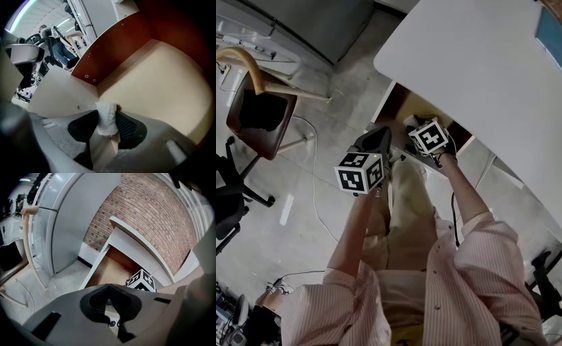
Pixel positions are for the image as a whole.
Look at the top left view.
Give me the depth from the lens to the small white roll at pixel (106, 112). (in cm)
around 9.3 centimeters
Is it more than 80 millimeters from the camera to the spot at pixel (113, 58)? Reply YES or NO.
YES
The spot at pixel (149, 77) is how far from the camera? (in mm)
around 91 millimeters
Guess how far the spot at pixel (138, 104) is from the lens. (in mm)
around 91 millimeters
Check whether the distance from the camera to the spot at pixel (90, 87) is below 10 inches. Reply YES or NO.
YES
